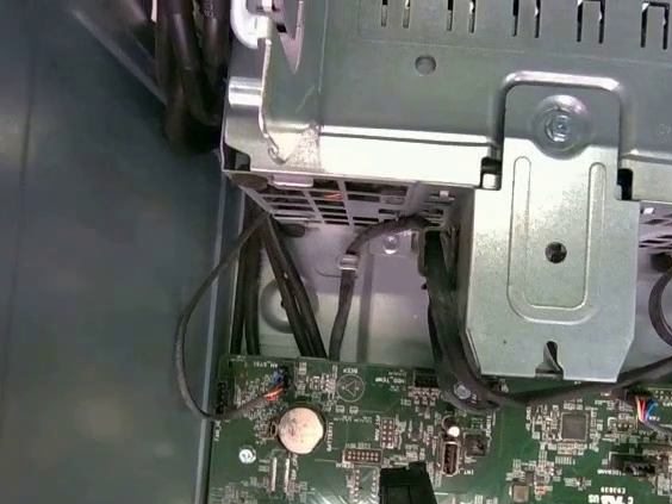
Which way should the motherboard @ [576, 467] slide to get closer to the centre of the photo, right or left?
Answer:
Left.
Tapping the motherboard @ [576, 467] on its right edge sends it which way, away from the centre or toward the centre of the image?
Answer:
Toward the centre.
